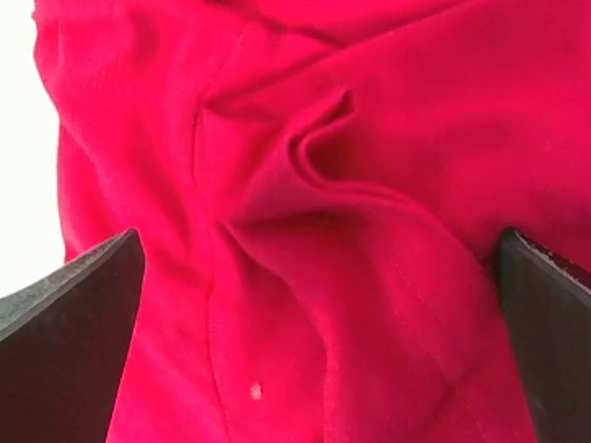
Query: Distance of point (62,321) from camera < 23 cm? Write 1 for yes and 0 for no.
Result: 1
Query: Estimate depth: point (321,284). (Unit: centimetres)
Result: 14.7 cm or so.
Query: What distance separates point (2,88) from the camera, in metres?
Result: Approximately 0.209 m.
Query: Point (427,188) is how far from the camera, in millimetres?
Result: About 144 mm.
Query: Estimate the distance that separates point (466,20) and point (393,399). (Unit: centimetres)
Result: Best guess: 8.6 cm.
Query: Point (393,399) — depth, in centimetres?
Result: Its depth is about 14.5 cm.
